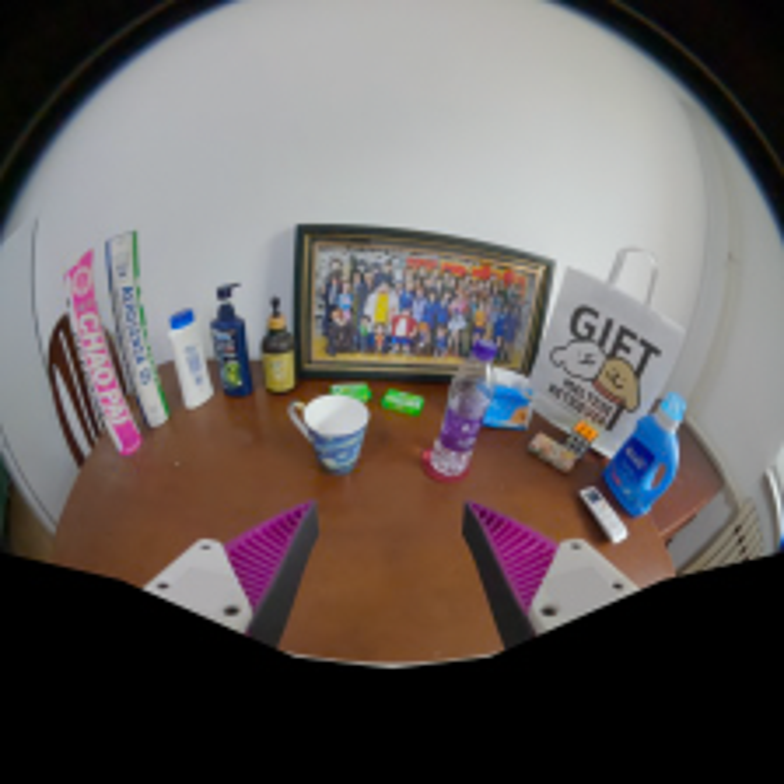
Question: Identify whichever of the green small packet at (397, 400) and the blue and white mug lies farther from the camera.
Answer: The green small packet.

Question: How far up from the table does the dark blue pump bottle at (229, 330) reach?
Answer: Approx. 18 cm.

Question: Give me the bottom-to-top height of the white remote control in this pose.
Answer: Approx. 3 cm.

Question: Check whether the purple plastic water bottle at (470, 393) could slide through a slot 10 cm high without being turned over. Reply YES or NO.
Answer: NO.

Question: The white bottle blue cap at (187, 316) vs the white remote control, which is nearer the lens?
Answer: The white remote control.

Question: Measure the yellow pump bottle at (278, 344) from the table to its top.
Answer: Approx. 17 cm.

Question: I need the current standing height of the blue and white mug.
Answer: Approx. 11 cm.

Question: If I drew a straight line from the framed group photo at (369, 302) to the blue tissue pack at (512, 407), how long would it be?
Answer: Approx. 38 cm.

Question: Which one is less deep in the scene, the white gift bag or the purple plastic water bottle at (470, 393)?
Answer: The purple plastic water bottle.

